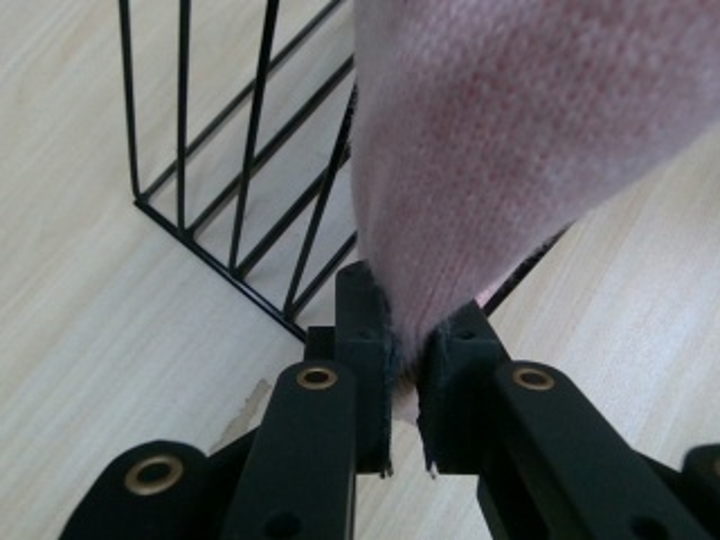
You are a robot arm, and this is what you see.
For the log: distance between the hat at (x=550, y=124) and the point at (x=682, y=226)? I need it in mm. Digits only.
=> 217
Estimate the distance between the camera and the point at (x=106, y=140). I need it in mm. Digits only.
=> 252
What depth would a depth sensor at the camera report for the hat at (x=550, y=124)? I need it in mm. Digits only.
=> 63
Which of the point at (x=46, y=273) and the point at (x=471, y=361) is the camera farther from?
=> point at (x=46, y=273)
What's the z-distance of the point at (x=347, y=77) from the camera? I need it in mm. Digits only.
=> 262
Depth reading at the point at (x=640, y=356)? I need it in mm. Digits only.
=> 220
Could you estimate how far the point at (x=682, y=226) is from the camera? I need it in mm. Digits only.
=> 237
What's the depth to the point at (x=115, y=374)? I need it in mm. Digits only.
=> 218
